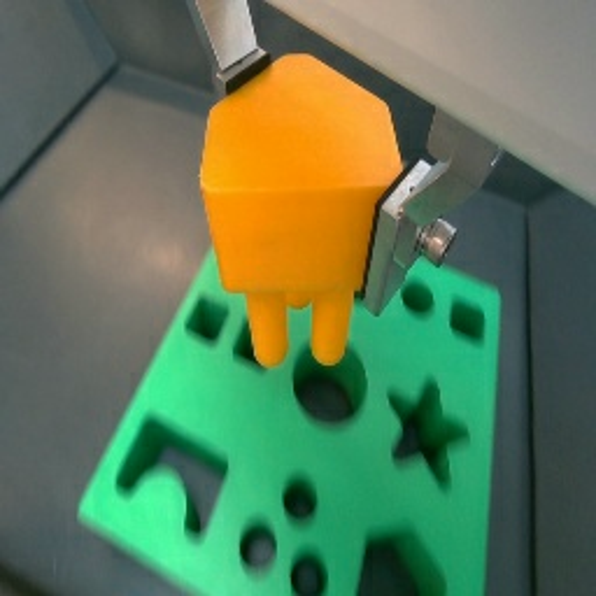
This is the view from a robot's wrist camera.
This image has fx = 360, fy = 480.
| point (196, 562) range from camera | 20.2 cm |
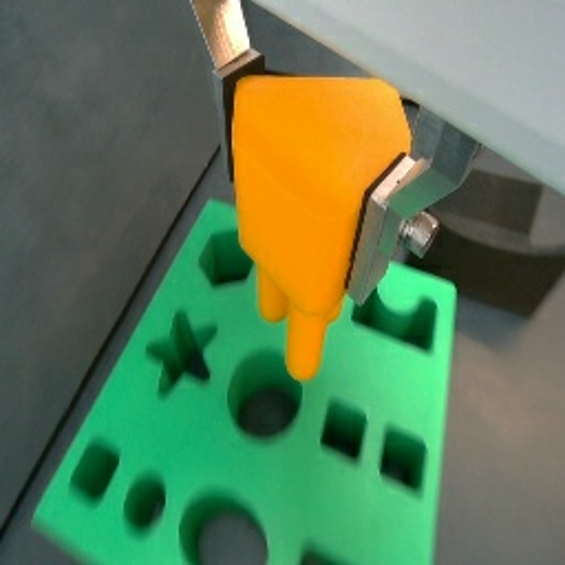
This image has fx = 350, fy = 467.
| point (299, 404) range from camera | 27.4 cm |
